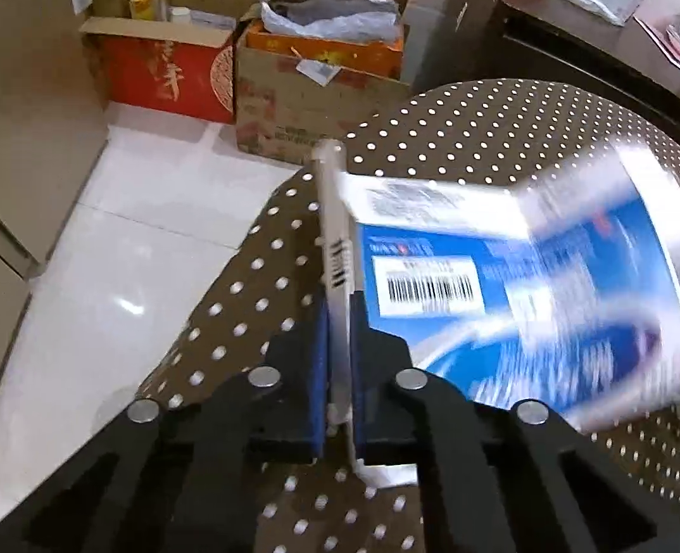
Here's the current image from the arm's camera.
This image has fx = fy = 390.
Locate the round polka-dot table and estimate the distance from the camera (m). Answer: column 494, row 119, 0.211 metres
please estimate depth for the spot at column 579, row 379
Measure in m. Answer: 0.135 metres.
So is the spot at column 434, row 422 further from the camera than 0.036 metres, would you say? (yes/no) Answer: Yes.
